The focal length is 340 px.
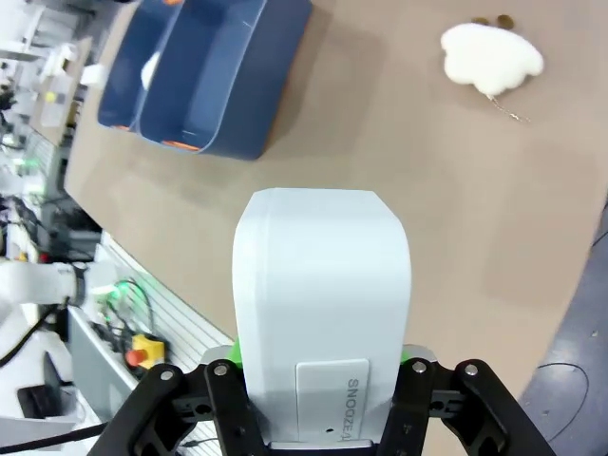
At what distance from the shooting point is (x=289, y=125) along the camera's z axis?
0.434 metres

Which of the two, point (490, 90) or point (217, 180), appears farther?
point (217, 180)

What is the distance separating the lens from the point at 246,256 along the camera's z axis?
0.308ft

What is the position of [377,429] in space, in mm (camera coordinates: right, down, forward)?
(26, 70, 108)

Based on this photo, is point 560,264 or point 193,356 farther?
point 193,356

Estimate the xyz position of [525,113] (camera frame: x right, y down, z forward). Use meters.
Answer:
(0.222, -0.122, 0.282)

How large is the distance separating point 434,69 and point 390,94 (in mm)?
59

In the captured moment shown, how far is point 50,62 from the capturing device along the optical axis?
5.422 ft

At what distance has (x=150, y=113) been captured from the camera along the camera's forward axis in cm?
47.5

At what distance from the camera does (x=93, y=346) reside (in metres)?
0.947

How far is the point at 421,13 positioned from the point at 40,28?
197.02 inches

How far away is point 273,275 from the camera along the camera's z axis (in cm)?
9.2

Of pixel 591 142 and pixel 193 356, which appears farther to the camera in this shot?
pixel 193 356

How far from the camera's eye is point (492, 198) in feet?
0.994

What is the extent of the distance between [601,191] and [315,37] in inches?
15.43

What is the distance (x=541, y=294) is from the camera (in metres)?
0.274

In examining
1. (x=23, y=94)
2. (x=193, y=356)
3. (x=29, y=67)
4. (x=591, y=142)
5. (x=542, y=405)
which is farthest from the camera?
(x=23, y=94)

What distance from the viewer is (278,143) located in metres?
0.442

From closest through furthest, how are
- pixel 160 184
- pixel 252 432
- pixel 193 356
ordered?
pixel 252 432
pixel 160 184
pixel 193 356

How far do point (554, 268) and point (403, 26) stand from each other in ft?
1.041

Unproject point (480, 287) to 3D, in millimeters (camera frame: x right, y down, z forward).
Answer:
(172, 52, 308)

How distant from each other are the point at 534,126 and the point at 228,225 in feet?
1.339

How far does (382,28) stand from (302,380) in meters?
0.410
